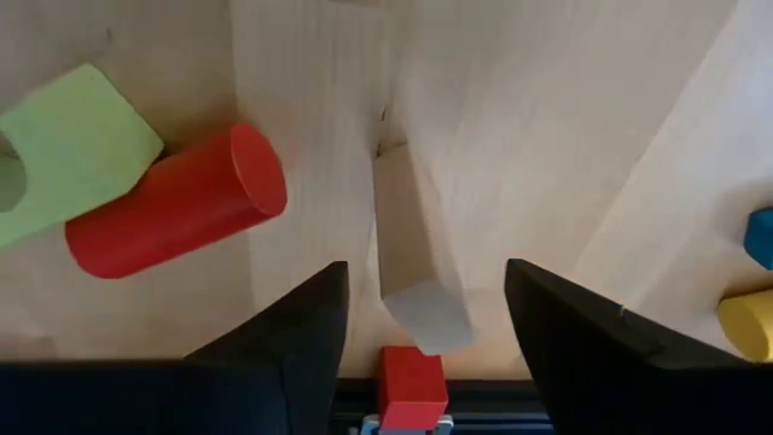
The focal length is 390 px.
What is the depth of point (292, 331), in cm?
6.7
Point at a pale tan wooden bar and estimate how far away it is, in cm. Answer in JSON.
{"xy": [413, 256], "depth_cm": 9.0}
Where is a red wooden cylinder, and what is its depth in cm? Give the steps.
Position in the image: (176, 201)
Edge pixels: (68, 247), (278, 160)
Size in pixels = √((278 − 68)² + (247 − 160)²) = 227 px
True size ≈ 6.6 cm
Depth = focal length × true size / size in pixels = 390 × 6.6 / 227 = 11.3 cm
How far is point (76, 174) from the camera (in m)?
0.10
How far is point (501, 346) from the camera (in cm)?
21.1
